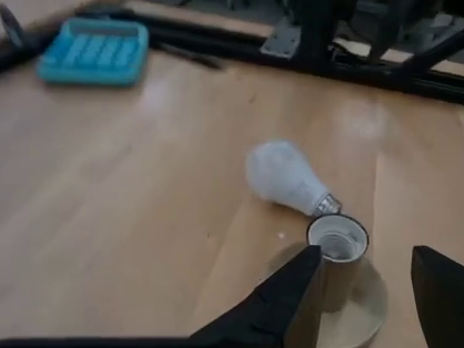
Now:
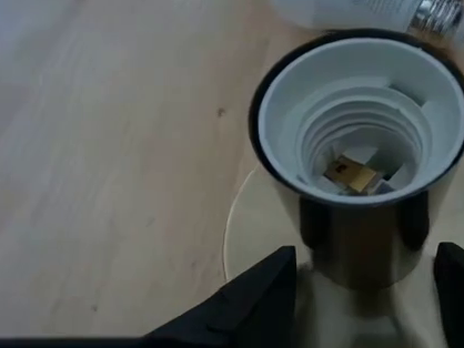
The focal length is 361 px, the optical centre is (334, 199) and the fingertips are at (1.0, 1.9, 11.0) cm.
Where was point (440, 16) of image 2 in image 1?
[330, 208]
